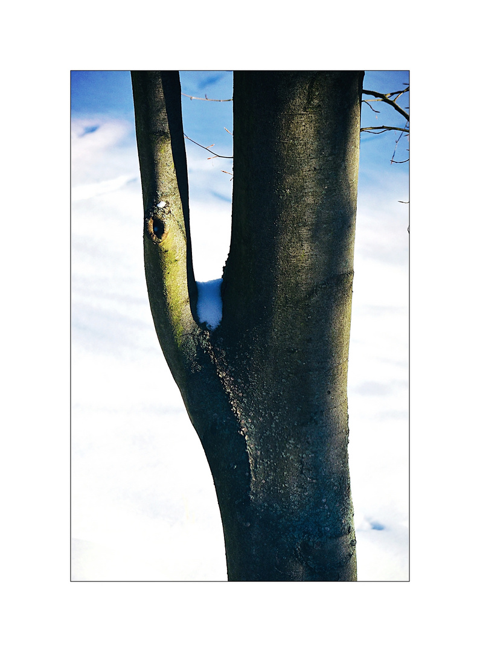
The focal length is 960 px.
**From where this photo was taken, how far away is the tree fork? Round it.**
approx. 8 feet

